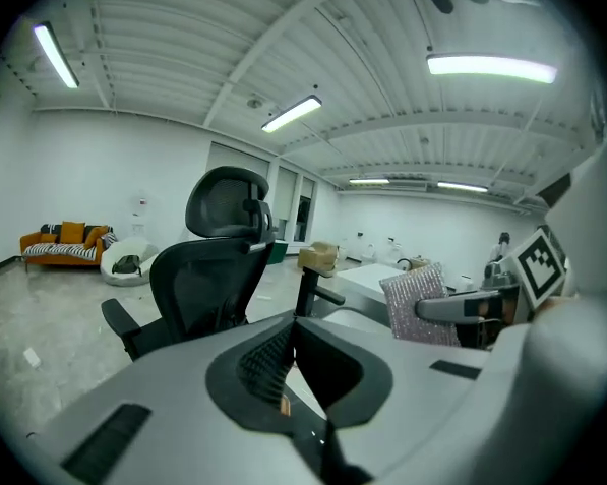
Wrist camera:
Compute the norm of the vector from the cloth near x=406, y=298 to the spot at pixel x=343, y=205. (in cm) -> About 549.9 cm apart.
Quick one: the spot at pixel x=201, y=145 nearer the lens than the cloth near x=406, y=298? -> no
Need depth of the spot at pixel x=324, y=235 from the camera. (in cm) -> The depth is 533.3 cm.
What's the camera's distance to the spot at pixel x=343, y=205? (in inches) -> That's 210.4 in.
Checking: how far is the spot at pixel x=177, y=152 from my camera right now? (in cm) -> Approximately 212.5 cm.
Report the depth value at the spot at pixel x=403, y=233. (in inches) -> Approximately 166.1 in.
